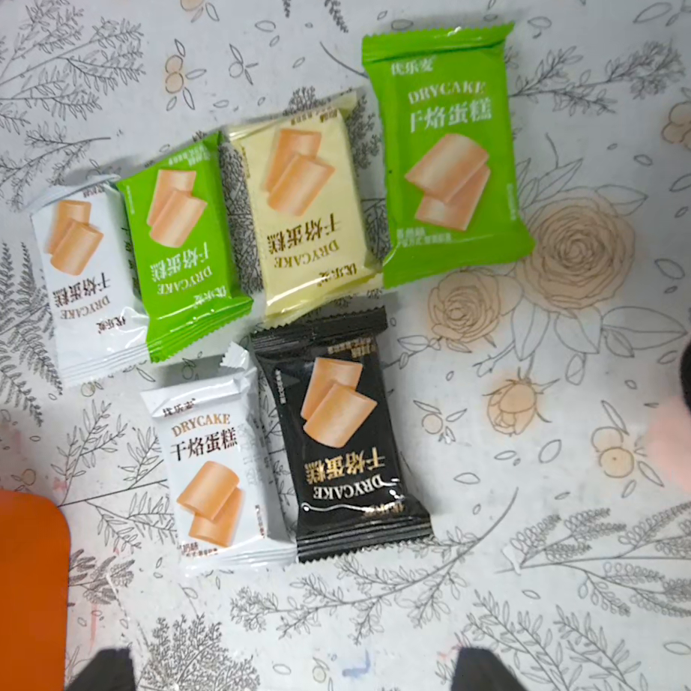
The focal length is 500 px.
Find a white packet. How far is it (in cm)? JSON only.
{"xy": [77, 215], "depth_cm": 23.0}
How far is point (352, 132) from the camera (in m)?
0.208
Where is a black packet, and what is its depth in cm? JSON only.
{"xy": [362, 509], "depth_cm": 19.1}
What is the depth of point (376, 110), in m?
0.205
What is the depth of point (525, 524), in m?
0.186
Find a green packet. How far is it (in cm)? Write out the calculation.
Pixel: (437, 72)
Opposite edges: (386, 160), (512, 147)
Apparent span = √((512 − 386)² + (160 − 147)²) = 127 px
Physical span ≈ 4.4 cm
Distance from the camera = focal length × physical span ÷ apparent span = 500 × 4.4 ÷ 127 = 17.3 cm
